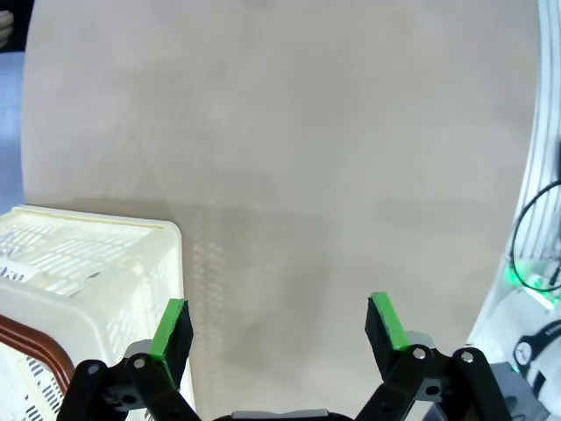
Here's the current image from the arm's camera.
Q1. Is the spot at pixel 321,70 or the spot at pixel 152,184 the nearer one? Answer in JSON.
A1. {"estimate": "spot at pixel 321,70"}

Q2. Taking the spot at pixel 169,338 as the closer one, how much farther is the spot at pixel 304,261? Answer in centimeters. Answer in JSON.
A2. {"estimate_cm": 21.4}

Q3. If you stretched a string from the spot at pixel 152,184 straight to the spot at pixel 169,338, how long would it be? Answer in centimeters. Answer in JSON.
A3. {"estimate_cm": 23.0}

